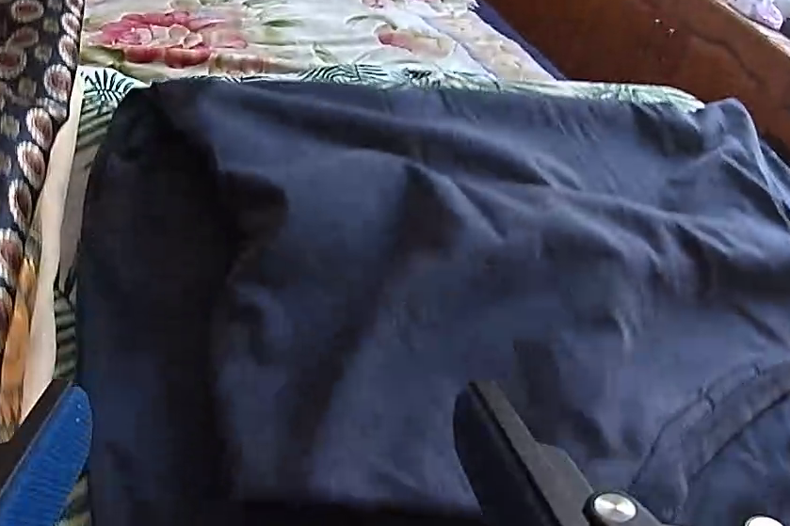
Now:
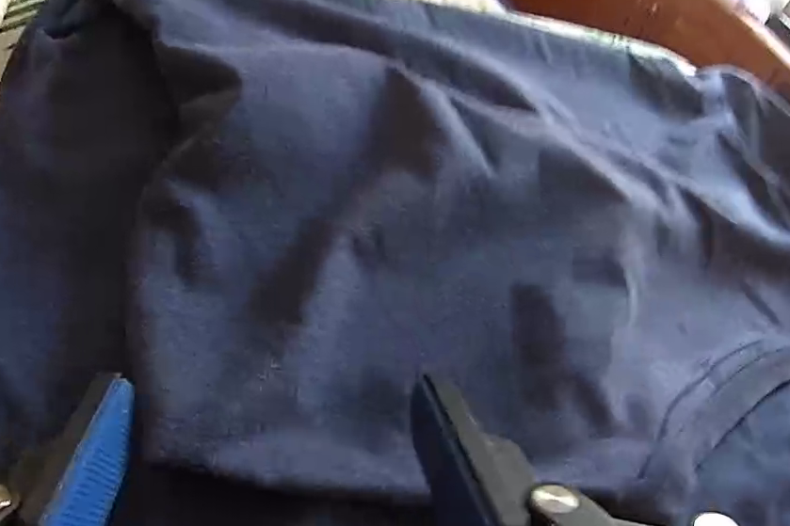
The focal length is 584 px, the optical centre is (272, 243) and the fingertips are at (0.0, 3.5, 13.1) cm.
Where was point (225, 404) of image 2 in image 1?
[291, 452]
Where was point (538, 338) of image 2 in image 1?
[540, 383]
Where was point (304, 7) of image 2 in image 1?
[334, 116]
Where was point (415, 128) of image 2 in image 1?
[434, 215]
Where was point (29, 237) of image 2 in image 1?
[127, 336]
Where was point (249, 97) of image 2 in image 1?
[294, 209]
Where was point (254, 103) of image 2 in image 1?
[299, 213]
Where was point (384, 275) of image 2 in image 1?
[416, 338]
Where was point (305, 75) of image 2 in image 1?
[338, 182]
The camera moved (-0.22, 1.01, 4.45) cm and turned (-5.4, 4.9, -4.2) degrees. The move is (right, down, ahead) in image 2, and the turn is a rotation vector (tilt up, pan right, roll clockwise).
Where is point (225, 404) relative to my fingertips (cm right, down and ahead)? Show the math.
In image 1: (291, 452)
Lens distortion: too large to triangulate
Depth ≈ 11.7 cm
Right of the camera = (x − centre x) × depth ÷ focal length = (225 − 272) × 11.7 ÷ 584 = -0.9 cm
Down from the camera = (y − centre y) × depth ÷ focal length = (404 − 243) × 11.7 ÷ 584 = 3.2 cm
Offset = (right, down, depth) − fingertips = (-0.9, 3.2, 11.7) − (0.0, 3.5, 13.1) = (-0.9, -0.3, -1.4) cm
Would the fingertips close on that exact spot? yes
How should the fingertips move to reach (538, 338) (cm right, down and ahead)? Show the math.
In image 1: (540, 383)
Lens distortion: too large to triangulate
Depth ≈ 14.8 cm
Right of the camera ≈ 7.4 cm
Down from the camera ≈ 2.6 cm
Offset = (right, down, depth) − fingertips = (7.4, 2.6, 14.8) − (0.0, 3.5, 13.1) = (7.4, -0.9, 1.7) cm
Would the fingertips close on that exact spot? no
